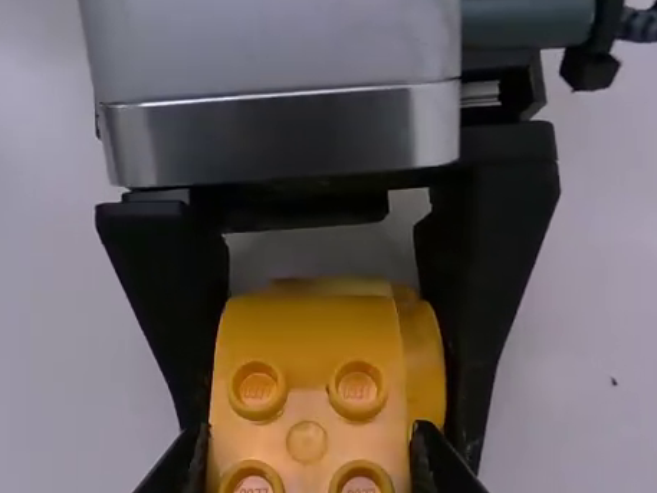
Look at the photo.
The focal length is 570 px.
Operator: How far from the camera would you say the spot at pixel (222, 454) is in cm? Number only.
Robot: 8.7
Operator: the depth at the spot at pixel (610, 329) in cm? Number only.
Robot: 17.3
Operator: Who's closer to the camera, the spot at pixel (577, 263) or the spot at pixel (222, 282)?
Robot: spot at pixel (222, 282)
Operator: What is the distance between the camera and the spot at pixel (508, 318) in cm? Number only.
Robot: 12.8
Operator: the camera and the spot at pixel (631, 181) more than 10 cm apart? (Y/N)
Robot: Y
